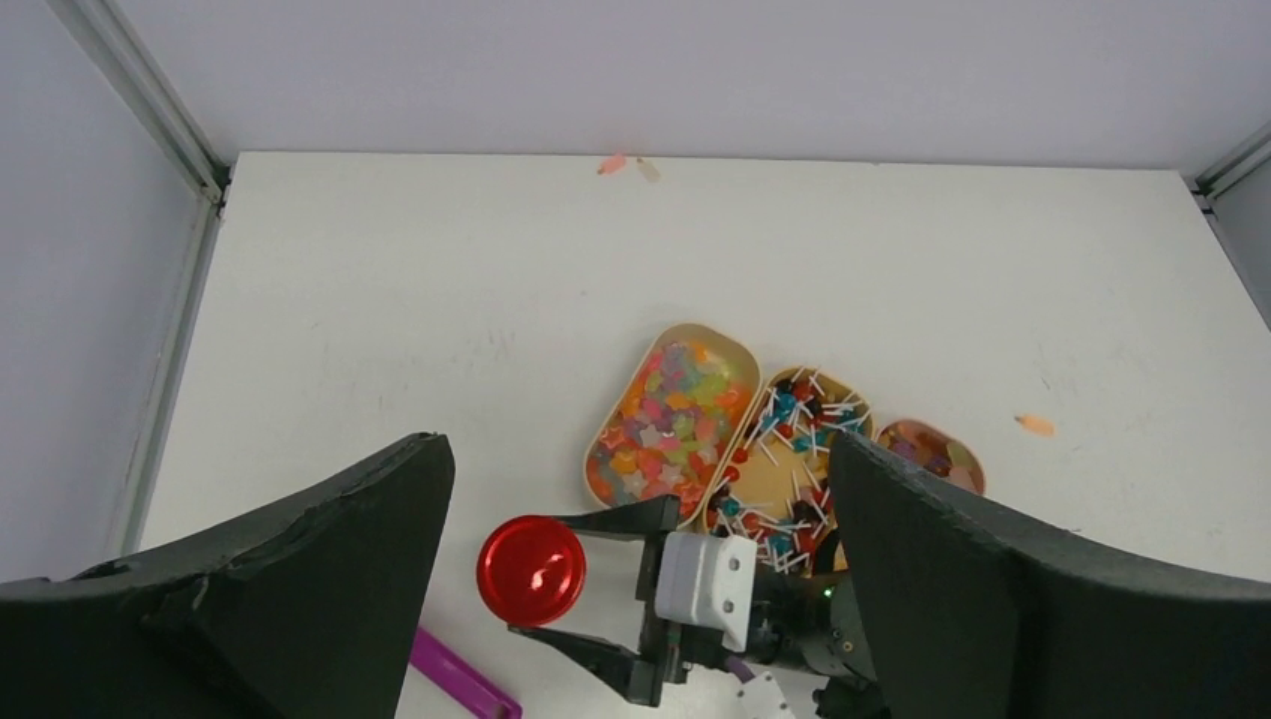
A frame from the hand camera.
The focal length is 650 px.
How far should the jaws open to grab the red lid? Answer in a sentence.
The red lid is roughly 62 millimeters across.
Let me know the depth of the red lid. Answer in a sentence.
The camera depth at the red lid is 377 millimeters.
